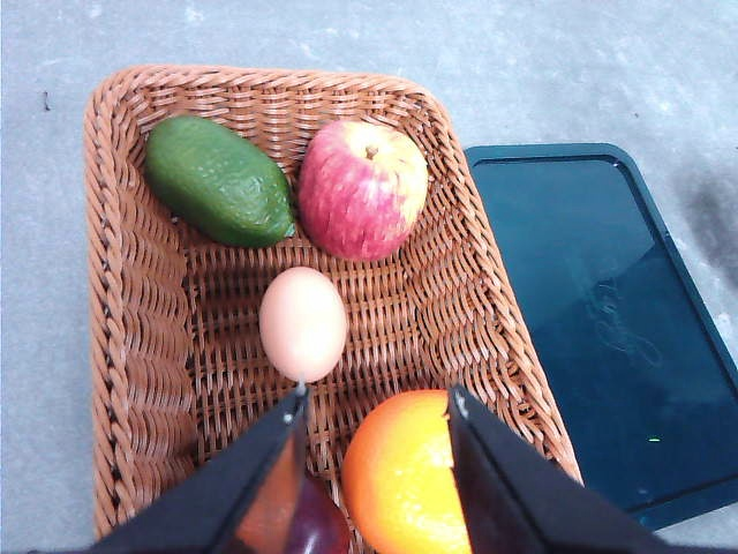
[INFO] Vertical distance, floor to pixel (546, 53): 0.000m
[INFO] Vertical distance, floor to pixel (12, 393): 0.000m
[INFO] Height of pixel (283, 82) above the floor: 0.063m
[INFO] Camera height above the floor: 0.287m
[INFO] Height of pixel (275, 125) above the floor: 0.038m
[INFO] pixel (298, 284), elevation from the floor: 0.049m
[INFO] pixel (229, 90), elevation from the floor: 0.058m
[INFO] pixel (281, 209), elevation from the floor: 0.049m
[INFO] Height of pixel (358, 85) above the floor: 0.064m
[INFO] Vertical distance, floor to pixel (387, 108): 0.052m
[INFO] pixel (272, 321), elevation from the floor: 0.045m
